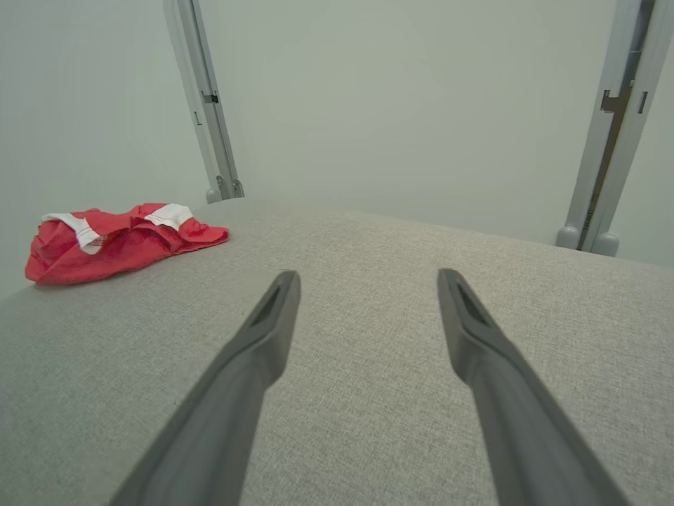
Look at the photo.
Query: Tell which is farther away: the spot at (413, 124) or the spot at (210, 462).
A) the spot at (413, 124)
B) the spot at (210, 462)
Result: A
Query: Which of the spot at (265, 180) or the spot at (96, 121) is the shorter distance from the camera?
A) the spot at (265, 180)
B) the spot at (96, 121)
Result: B
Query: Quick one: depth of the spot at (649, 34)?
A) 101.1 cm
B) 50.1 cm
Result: B
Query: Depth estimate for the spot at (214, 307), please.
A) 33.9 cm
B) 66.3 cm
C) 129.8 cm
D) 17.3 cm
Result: A
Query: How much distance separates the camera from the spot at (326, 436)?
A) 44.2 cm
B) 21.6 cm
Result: B
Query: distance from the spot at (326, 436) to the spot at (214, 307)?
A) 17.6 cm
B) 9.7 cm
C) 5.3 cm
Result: A
